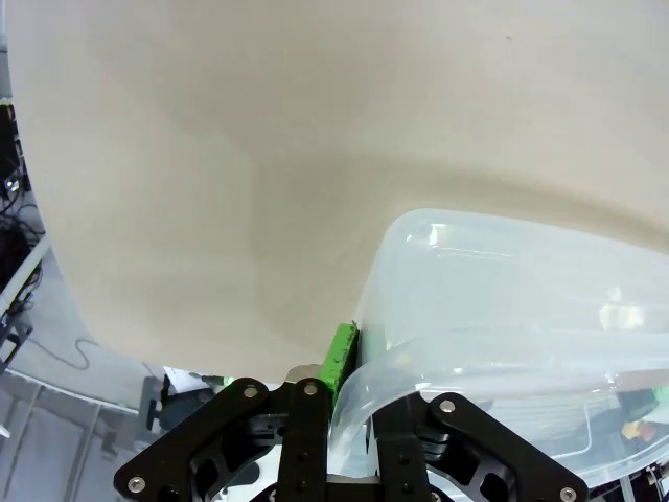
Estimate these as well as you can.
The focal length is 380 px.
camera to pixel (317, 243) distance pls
19 centimeters

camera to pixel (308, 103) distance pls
14 centimeters

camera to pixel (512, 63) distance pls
13 centimeters

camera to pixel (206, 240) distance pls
19 centimeters

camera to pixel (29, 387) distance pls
233 centimeters

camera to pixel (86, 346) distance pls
189 centimeters

